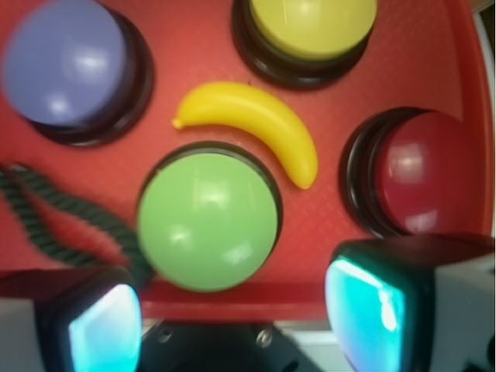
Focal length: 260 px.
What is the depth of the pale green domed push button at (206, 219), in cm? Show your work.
Real span ≈ 7.8 cm
Edges: (167, 279), (250, 155)
Apparent span = √((250 - 167)² + (279 - 155)²) = 149 px
Depth = focal length × real span / apparent span = 260 × 7.8 / 149 = 13.6 cm
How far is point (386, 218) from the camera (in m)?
0.15
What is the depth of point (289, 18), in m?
0.13
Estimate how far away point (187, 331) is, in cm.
14.9
